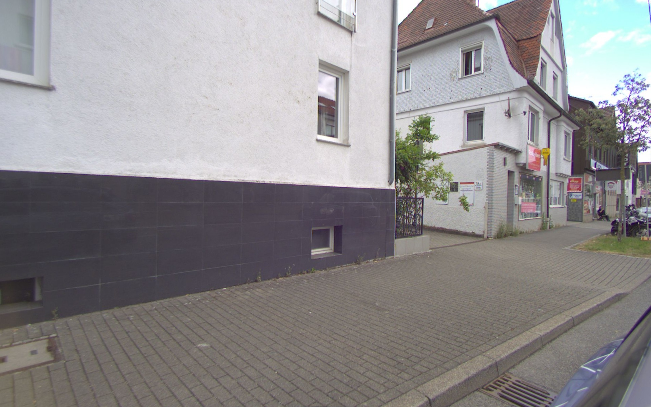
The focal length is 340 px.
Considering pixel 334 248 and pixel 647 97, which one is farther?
pixel 647 97

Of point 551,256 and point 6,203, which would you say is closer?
point 6,203

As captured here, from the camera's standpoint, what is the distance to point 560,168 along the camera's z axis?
19193 millimetres

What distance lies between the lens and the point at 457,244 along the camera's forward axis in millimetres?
10485

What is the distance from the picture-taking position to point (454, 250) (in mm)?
9162

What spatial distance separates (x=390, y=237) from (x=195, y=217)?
4.57m

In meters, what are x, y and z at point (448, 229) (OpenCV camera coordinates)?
(5.26, 1.18, 13.87)

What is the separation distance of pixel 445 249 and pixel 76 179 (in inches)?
331

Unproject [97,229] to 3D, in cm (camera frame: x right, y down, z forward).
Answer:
(-251, 32, 378)

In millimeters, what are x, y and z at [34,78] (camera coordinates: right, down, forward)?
(-3023, -1228, 3544)

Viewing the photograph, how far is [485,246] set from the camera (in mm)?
10300

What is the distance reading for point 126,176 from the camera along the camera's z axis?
3965 millimetres

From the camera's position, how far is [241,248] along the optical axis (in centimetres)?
503

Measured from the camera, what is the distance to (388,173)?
768 centimetres

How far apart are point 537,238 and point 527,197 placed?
3.60m

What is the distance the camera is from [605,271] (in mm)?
7250

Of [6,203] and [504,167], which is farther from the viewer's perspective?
[504,167]

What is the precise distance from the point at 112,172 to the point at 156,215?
2.25 feet

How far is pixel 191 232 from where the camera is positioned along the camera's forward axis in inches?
177

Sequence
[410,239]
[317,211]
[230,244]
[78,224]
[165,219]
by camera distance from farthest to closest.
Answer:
1. [410,239]
2. [317,211]
3. [230,244]
4. [165,219]
5. [78,224]

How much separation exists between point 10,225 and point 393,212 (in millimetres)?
8006

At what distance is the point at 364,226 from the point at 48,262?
16.9 ft

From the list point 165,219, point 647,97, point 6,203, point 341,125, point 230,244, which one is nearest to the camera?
point 6,203
